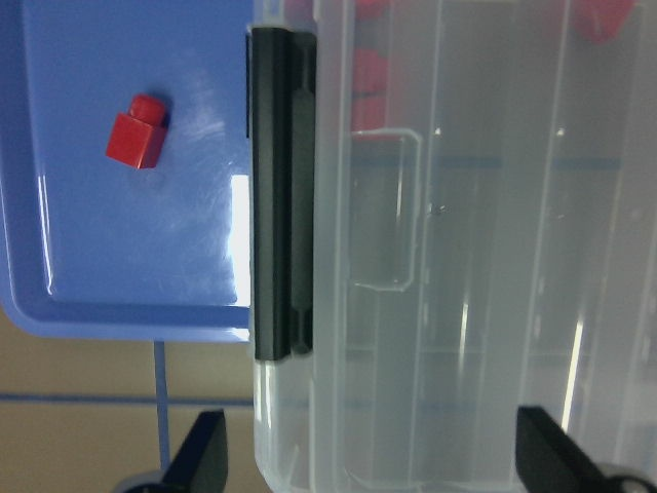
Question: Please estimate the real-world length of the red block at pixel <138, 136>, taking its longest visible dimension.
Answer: 59 millimeters.

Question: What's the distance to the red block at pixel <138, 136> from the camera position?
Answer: 384 millimeters.

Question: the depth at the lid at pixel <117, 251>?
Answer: 434 millimeters.

